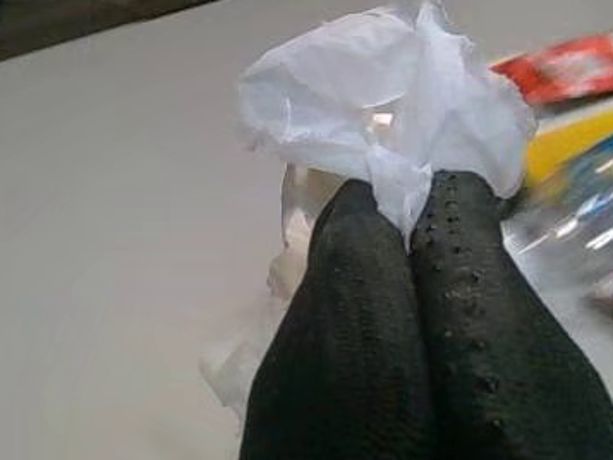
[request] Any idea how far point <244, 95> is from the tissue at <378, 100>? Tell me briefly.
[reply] approx 1.9 cm
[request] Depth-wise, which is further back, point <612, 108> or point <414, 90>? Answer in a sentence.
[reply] Point <612, 108> is more distant.
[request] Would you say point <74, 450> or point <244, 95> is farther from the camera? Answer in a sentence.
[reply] Point <74, 450> lies farther out.
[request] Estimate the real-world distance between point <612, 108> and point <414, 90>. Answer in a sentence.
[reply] It comes to 26.2 cm.
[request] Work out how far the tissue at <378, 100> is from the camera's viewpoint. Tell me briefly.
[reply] 9.6 cm from the camera.
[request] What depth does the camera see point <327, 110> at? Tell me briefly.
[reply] 9.7 cm, roughly.
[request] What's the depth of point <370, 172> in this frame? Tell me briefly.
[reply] 9.2 cm or so.
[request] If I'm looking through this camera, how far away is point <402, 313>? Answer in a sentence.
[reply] That's 6.7 cm.
